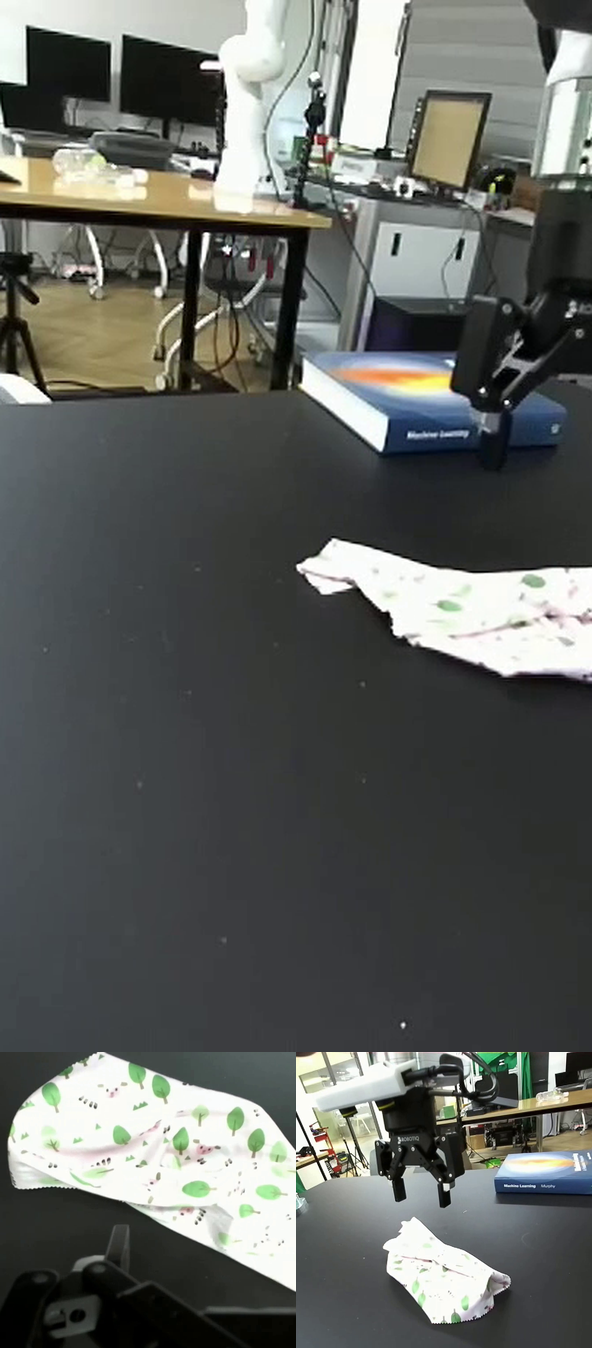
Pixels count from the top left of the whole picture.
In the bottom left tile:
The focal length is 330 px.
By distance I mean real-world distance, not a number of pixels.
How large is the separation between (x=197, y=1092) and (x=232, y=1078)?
3.4 cm

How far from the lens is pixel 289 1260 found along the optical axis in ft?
0.846

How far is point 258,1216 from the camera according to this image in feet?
0.844

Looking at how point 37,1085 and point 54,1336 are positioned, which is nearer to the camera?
point 54,1336

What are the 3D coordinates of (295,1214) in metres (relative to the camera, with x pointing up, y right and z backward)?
(-0.012, 0.117, -0.254)

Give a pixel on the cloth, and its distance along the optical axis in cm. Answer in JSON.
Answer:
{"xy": [137, 1137], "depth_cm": 25.3}

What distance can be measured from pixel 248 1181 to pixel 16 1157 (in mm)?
176

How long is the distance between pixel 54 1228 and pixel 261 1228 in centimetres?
17.0

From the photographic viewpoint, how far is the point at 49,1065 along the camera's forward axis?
25.1 cm

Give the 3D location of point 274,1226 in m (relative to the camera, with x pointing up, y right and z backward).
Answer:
(-0.021, 0.101, -0.255)

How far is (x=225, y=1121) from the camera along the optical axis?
9.68 inches

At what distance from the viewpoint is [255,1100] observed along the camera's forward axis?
253 mm

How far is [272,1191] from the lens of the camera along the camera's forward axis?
25.8 centimetres

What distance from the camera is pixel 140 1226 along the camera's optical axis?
10.81 inches

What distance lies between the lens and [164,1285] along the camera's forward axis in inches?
11.21

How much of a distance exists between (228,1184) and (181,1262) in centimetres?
7.8

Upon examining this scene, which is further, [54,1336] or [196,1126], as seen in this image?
[196,1126]
